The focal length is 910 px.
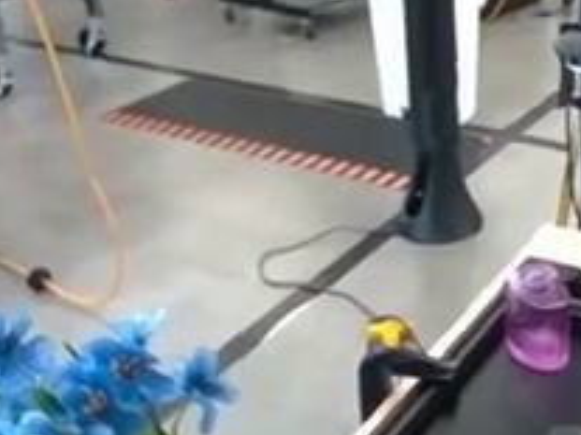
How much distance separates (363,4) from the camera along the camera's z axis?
485.5 cm

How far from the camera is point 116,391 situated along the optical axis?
385 mm

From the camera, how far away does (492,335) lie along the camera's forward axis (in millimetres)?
800

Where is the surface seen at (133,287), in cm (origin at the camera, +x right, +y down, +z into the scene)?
(-41.2, 19.9, 267.2)

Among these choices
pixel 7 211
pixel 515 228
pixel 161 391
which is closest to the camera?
pixel 161 391

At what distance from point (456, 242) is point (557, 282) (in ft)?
6.377

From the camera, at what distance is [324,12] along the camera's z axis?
4.804m

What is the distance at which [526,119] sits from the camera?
11.281 feet

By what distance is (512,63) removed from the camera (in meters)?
4.004

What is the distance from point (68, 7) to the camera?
5023mm

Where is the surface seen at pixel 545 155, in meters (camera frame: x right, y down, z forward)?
(0.895, -0.225, 3.139)

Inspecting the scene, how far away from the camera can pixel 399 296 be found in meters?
2.456

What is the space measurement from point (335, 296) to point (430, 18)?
78.1 centimetres

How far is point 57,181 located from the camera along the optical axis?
3368mm

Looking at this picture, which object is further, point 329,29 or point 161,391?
point 329,29

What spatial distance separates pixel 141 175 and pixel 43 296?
0.762 m

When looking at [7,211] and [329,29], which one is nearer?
[7,211]

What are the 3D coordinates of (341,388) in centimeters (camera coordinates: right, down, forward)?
(11.9, 39.8, 212.9)

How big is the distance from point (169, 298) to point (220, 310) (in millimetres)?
159

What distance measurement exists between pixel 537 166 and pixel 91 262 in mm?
1443

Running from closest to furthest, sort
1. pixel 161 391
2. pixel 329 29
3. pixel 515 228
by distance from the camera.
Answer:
1. pixel 161 391
2. pixel 515 228
3. pixel 329 29

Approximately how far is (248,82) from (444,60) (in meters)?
1.661
